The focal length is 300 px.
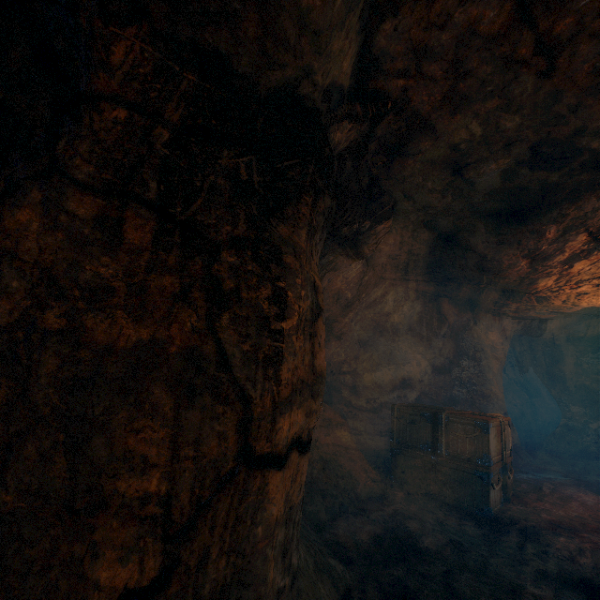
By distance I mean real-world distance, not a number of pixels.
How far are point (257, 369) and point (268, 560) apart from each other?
121 centimetres

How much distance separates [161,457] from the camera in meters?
1.65

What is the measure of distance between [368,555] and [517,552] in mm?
2274

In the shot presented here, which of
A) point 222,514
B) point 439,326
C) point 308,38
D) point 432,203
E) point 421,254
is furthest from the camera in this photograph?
point 439,326

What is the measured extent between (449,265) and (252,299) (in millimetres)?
6143

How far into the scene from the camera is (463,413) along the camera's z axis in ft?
22.2

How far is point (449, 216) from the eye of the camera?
5227 millimetres

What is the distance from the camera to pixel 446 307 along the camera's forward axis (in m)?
10.4

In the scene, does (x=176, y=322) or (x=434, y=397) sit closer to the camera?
(x=176, y=322)

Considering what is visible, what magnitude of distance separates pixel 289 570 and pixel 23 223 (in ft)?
10.3

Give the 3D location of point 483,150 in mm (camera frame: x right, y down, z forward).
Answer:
(2296, -1873, 3758)

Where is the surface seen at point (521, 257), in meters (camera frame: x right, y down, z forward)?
(4.08, -0.78, 5.52)

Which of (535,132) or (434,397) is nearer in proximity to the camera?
(535,132)

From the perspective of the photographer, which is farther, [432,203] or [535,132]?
[432,203]

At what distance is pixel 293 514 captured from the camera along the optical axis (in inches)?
92.0

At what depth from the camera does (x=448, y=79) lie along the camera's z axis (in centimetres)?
296

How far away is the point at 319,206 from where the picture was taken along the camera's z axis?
9.18 feet

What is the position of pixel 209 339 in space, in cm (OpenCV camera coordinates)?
(-57, 25, 188)

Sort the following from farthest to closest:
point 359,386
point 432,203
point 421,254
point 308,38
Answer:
1. point 359,386
2. point 421,254
3. point 432,203
4. point 308,38

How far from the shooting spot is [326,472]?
553 centimetres

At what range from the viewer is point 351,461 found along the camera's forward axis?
20.2ft

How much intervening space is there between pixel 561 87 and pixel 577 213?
7.91 feet

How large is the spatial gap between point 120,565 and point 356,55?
13.2ft
